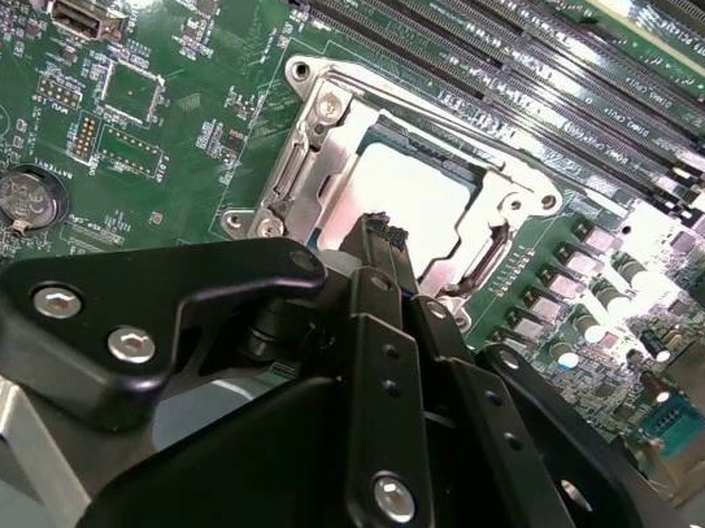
Q1. How far off is the surface at (159,57) from the surface at (152,347), in centimetres? Return JSON.
A1. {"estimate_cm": 11.6}

Q2. How far is the surface at (294,479) away from the surface at (174,122), in centimetres? Return JSON.
A2. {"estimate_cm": 13.1}

Q3. Give me the depth of the surface at (308,305). Report lengths in centimetres. Return JSON.
A3. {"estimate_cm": 11.2}

